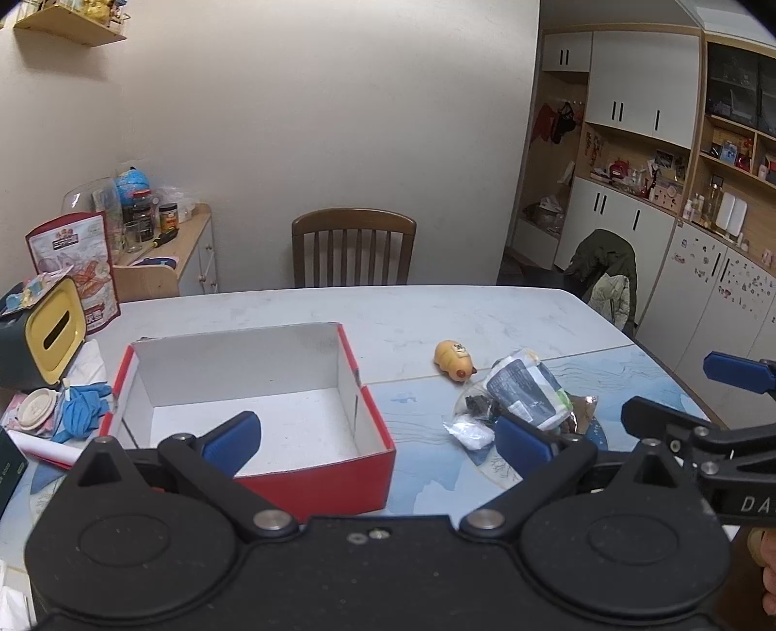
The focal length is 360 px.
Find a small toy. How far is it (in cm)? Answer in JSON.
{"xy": [451, 356], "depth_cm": 53.2}
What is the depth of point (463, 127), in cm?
123.9
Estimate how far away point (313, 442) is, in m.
0.42
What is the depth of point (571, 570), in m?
0.04
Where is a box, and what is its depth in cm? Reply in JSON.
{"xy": [311, 393], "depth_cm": 48.9}
